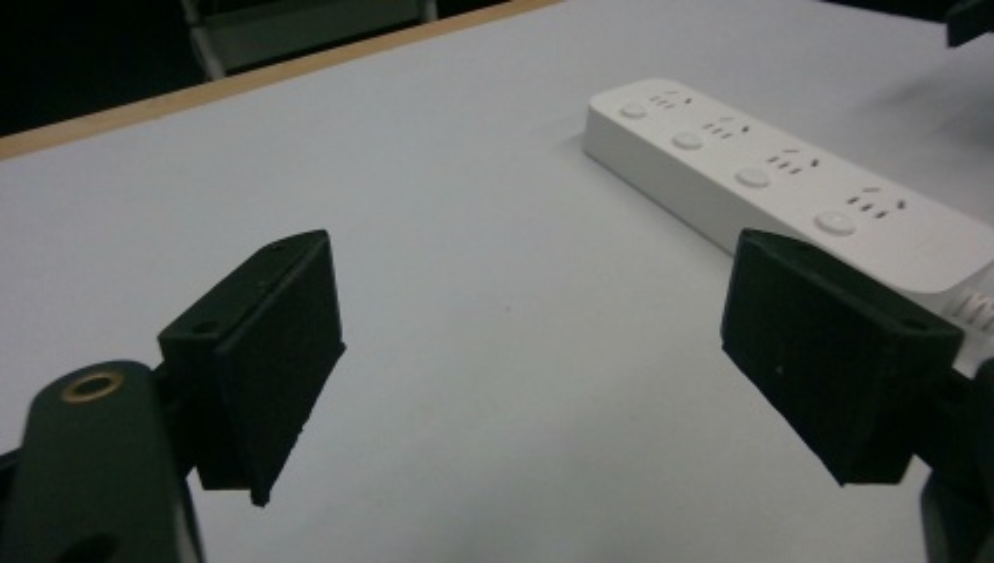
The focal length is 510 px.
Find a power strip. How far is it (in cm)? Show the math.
Position in the image: (723, 170)
Edges: (589, 115), (964, 287)
Apparent size = √((964 − 589)² + (287 − 115)²) = 413 px
Physical size ≈ 19.3 cm
Distance = focal length × physical size / apparent size = 510 × 19.3 / 413 = 23.8 cm
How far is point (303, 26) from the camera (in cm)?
157.2
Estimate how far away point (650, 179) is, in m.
0.279
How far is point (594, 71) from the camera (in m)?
0.424
